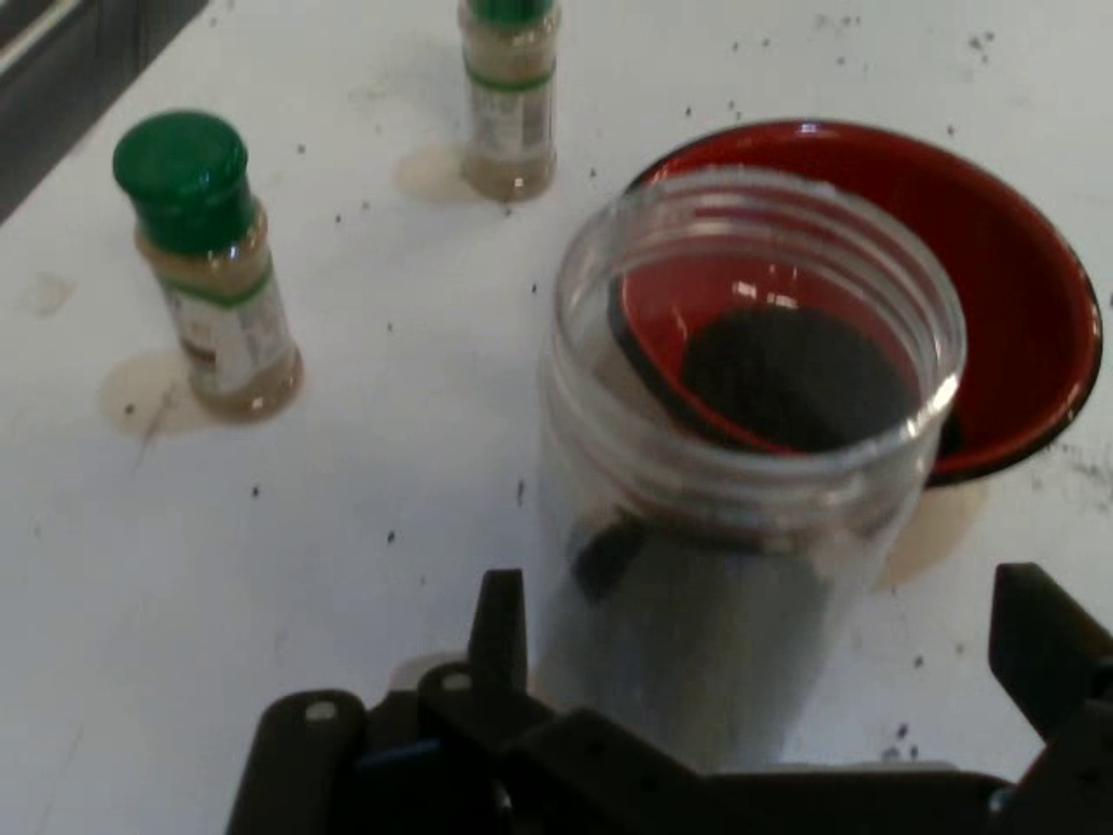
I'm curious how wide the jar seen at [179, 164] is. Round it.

About 3 cm.

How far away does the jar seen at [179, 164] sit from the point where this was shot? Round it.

The depth is 29 cm.

